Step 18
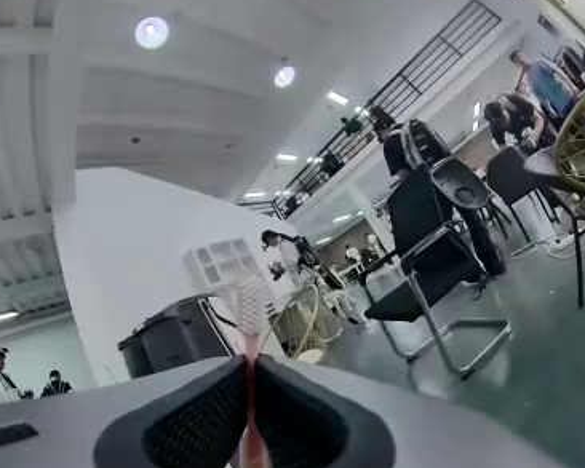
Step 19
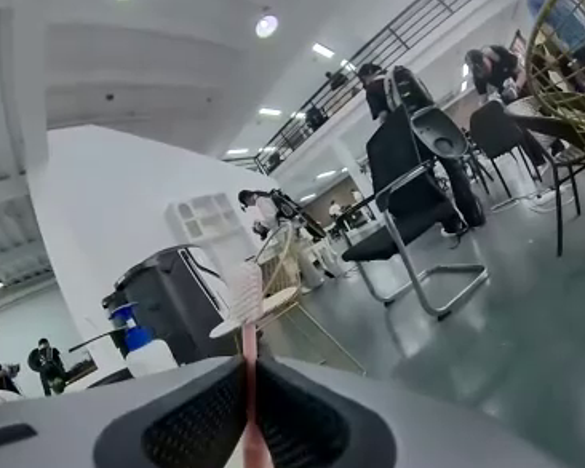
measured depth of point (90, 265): 5.3 feet
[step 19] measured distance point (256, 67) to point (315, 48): 5.1 feet
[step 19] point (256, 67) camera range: 17.8 feet
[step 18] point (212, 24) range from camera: 11.6 feet
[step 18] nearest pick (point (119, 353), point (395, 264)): point (119, 353)
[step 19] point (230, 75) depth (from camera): 18.2 feet
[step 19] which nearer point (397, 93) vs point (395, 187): point (395, 187)
